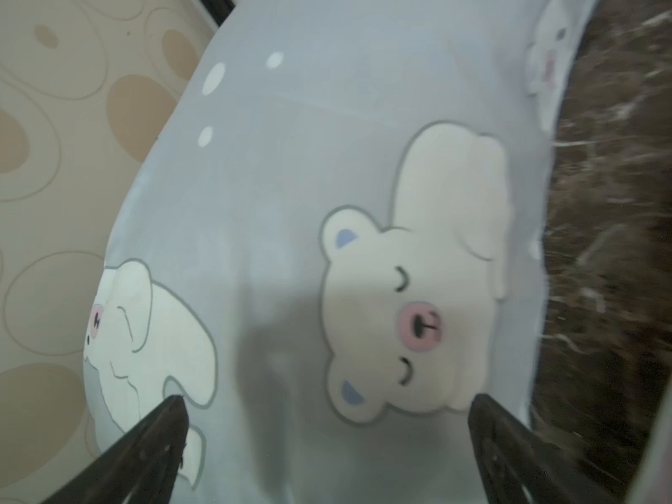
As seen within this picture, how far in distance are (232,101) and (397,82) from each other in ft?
0.308

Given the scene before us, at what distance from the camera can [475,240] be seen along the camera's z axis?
126mm

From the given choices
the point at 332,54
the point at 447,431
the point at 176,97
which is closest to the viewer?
the point at 447,431

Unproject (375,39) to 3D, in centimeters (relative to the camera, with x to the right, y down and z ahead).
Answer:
(2.0, -10.1, 14.2)

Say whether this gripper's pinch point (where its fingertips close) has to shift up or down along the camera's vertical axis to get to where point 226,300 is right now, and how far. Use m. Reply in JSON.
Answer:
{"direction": "up", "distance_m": 0.029}

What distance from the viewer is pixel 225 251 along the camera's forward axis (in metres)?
0.132

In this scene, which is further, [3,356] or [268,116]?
[3,356]

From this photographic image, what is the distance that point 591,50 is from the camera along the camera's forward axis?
0.254 metres

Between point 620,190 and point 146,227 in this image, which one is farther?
point 620,190

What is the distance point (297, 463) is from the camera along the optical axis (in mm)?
114

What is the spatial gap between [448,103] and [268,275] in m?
0.113

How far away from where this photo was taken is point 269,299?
12.3 cm

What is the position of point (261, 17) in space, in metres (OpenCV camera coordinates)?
(-0.049, -0.145, 0.183)

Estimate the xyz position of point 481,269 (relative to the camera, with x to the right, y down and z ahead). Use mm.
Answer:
(63, 7, 125)

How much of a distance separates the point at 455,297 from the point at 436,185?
1.82 inches

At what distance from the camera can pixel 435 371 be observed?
115 mm

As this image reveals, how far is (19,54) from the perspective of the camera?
0.795 feet

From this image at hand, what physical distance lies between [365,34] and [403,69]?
0.028 meters

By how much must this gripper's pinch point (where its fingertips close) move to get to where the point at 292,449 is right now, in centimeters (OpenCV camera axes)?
(-1.5, 2.6, 2.0)

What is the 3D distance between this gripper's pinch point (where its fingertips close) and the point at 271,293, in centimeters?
5.0

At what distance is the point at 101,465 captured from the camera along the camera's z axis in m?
0.064

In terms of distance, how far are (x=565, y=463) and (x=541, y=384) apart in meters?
0.157

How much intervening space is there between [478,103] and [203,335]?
0.168m

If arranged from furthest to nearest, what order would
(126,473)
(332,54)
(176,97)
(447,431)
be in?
(176,97) > (332,54) > (447,431) > (126,473)

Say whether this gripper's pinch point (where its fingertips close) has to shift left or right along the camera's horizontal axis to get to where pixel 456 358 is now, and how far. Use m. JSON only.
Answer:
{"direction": "right", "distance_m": 0.052}

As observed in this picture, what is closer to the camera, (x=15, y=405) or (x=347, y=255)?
(x=347, y=255)

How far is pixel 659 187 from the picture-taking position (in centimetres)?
20.4
